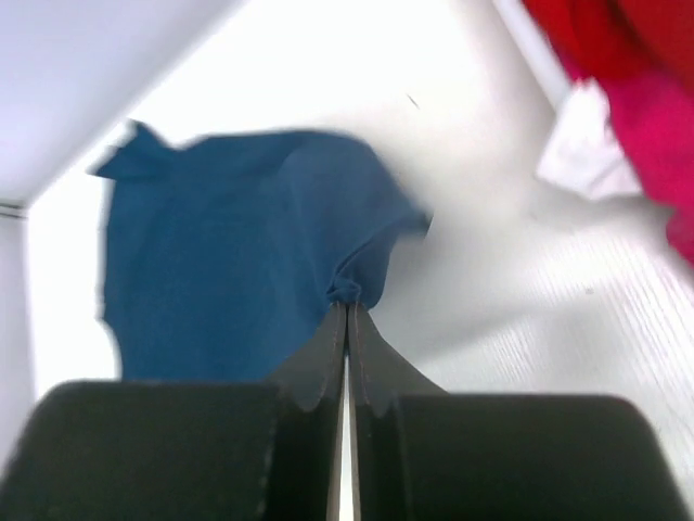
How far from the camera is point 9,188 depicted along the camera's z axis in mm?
842

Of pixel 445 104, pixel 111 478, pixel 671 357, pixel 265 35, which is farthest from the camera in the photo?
pixel 265 35

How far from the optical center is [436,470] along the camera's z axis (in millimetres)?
30

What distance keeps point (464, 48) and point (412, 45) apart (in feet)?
0.192

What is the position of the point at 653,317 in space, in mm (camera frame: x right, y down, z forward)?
(223, 38, 307)

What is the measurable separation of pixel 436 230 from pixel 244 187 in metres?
0.257

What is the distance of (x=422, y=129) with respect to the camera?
421mm

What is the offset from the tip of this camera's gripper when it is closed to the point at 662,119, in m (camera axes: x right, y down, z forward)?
(0.164, -0.093, 0.068)

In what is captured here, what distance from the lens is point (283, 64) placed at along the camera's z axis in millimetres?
534

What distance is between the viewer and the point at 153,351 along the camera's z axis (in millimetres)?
589

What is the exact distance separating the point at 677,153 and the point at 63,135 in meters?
0.887

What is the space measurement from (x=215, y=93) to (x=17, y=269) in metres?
0.614

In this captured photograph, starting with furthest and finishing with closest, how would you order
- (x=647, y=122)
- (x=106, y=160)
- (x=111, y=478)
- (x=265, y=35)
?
(x=106, y=160) → (x=265, y=35) → (x=647, y=122) → (x=111, y=478)

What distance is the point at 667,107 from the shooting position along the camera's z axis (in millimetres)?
217

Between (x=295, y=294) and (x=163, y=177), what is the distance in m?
0.307

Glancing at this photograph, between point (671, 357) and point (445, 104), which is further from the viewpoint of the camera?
point (445, 104)

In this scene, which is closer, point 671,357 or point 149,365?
point 671,357

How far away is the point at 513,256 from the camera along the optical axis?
1.184ft

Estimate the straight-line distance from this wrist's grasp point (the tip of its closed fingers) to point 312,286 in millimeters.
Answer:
302

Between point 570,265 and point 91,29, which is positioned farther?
point 91,29

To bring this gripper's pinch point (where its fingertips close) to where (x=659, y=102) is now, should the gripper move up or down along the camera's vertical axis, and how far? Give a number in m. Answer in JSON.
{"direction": "up", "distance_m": 0.104}

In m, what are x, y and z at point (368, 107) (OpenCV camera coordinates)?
(0.021, -0.172, 0.459)

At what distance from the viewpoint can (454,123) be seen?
15.92 inches

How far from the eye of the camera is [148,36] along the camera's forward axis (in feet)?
2.054

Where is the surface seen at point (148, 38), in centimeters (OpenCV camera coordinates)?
(-30.0, -34.1, 62.8)

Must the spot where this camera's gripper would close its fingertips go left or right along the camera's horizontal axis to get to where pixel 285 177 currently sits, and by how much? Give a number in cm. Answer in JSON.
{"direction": "left", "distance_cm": 7.0}

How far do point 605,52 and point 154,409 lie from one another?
1.054ft
